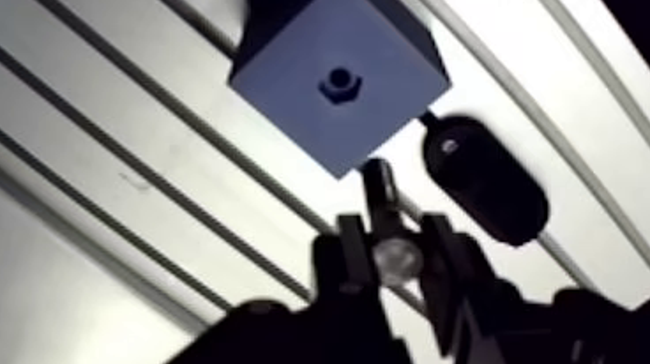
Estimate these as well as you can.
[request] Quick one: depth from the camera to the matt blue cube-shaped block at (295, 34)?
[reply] 29.4 cm
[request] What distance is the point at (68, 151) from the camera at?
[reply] 41.0 cm
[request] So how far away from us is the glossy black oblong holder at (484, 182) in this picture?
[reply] 39.7 cm
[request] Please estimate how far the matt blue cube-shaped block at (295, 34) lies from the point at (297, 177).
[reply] 13.9 cm
